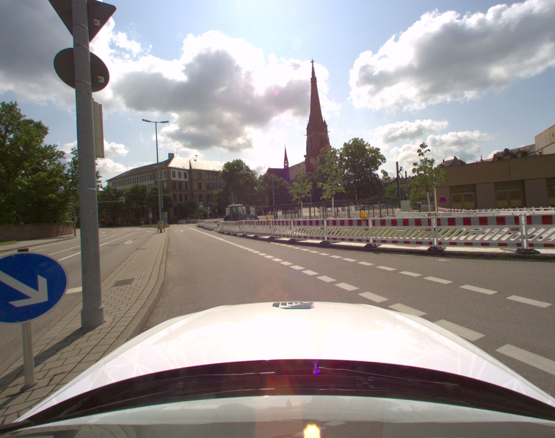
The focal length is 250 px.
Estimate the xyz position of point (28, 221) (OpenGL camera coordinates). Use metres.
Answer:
(-37.12, -0.34, -39.90)

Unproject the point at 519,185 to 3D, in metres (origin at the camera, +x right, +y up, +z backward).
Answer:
(18.72, 2.54, -18.54)

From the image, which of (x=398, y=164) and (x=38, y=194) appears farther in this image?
(x=38, y=194)

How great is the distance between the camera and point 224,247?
12.0 m

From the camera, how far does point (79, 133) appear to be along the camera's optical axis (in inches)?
146

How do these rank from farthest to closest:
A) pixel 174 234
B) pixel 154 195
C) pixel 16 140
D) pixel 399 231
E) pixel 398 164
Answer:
pixel 154 195 > pixel 16 140 > pixel 398 164 > pixel 174 234 > pixel 399 231

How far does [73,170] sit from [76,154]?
293 cm

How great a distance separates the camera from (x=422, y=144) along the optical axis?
51.5 ft

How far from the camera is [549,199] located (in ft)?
58.1

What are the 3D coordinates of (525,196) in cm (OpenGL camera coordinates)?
(1903, 171, -1842)

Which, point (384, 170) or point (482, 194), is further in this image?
point (384, 170)

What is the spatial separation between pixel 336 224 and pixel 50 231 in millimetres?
51144

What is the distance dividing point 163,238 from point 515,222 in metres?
19.4

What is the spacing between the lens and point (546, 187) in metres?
17.5

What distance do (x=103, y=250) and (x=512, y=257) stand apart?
1830 centimetres

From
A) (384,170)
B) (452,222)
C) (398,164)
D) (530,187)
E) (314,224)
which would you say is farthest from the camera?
(384,170)

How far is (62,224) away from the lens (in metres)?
47.0

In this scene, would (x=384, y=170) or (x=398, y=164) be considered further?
(x=384, y=170)

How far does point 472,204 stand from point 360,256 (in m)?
18.6

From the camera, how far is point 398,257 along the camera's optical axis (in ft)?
24.2

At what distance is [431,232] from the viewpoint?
549 inches

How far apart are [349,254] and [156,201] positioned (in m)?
81.6

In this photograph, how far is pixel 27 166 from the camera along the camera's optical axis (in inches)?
1776
